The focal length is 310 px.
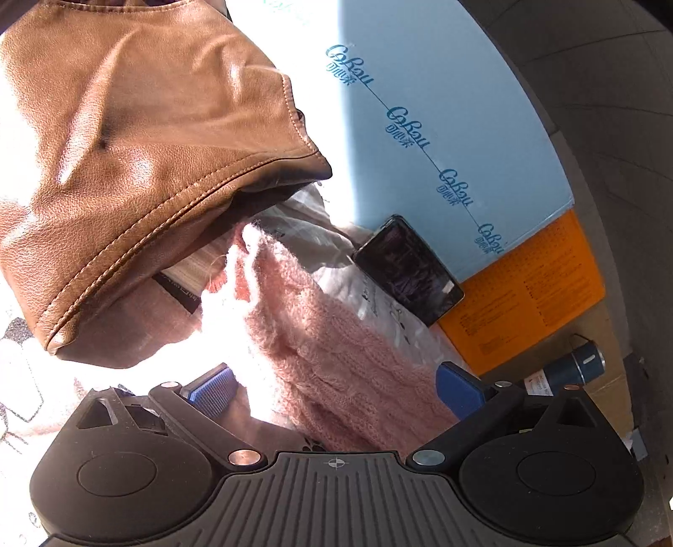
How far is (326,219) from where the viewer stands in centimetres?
29.8

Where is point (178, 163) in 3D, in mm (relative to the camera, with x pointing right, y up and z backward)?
(-62, 49, -104)

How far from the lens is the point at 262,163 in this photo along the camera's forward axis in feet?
0.454

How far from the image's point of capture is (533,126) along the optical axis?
0.842 ft

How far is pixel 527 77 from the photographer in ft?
8.533

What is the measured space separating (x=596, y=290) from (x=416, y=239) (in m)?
0.338

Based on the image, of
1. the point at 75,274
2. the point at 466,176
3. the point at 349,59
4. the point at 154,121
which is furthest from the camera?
the point at 466,176

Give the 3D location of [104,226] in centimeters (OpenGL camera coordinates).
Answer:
(-7.6, 2.1, -8.0)

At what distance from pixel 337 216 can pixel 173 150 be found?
0.225 m

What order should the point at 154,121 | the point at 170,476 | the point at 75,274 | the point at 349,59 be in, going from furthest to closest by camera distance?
the point at 349,59 → the point at 154,121 → the point at 75,274 → the point at 170,476

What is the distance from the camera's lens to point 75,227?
7.2 cm

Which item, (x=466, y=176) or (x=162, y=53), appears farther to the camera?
(x=466, y=176)

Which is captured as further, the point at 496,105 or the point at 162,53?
the point at 496,105

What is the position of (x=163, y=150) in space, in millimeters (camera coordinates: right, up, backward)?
(-68, 54, -101)

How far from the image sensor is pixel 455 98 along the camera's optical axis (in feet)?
0.827

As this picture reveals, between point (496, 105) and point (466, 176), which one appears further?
point (466, 176)

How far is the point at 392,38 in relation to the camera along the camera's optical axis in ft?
0.722

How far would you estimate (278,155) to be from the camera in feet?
0.504

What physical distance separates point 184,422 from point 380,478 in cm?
5.2

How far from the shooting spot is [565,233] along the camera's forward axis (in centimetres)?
37.1

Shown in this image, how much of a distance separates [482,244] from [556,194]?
0.393 ft

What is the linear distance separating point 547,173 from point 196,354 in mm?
384

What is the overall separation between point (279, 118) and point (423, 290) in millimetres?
269
